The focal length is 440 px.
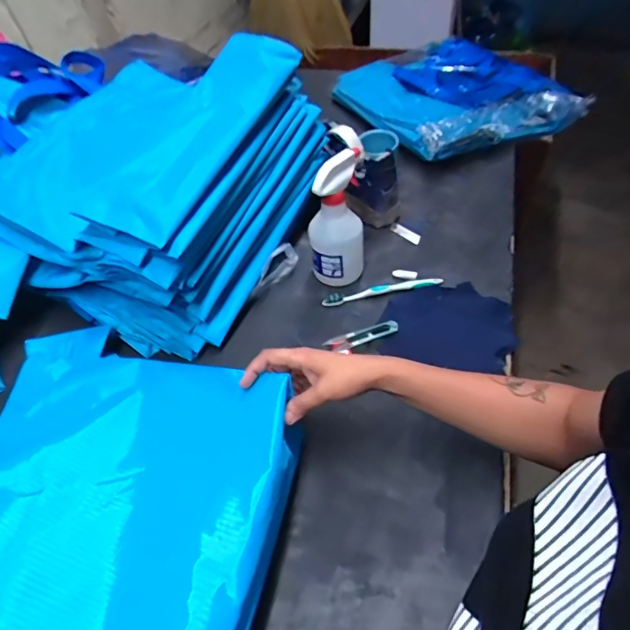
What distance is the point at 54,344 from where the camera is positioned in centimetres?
58.3

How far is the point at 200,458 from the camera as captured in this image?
450 mm

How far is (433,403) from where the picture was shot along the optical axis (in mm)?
442

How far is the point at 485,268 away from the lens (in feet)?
2.222

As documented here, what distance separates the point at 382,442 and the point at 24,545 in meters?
0.360

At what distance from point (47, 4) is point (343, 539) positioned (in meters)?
1.481

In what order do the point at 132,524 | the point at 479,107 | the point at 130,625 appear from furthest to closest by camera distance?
the point at 479,107 → the point at 132,524 → the point at 130,625

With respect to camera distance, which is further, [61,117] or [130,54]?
[130,54]

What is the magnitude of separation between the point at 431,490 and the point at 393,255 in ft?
1.241

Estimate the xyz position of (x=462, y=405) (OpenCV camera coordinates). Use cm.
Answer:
(14.6, 8.9, 43.4)

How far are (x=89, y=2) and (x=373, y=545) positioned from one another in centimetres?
155.2

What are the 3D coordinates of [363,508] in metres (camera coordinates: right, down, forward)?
(0.051, 0.204, 0.463)

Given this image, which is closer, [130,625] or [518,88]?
[130,625]

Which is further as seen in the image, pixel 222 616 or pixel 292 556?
pixel 292 556

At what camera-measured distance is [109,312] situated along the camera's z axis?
61.0 cm

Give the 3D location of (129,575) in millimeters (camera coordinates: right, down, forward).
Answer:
(-163, 229, 387)

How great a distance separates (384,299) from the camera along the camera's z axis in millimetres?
643

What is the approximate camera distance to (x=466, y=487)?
0.462m

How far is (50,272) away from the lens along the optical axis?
61.9cm

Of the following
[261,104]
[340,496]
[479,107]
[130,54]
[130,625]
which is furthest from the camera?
[130,54]

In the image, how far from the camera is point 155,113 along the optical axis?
665 millimetres

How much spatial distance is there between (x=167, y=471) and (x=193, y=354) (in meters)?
0.192

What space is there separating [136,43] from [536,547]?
1480 millimetres
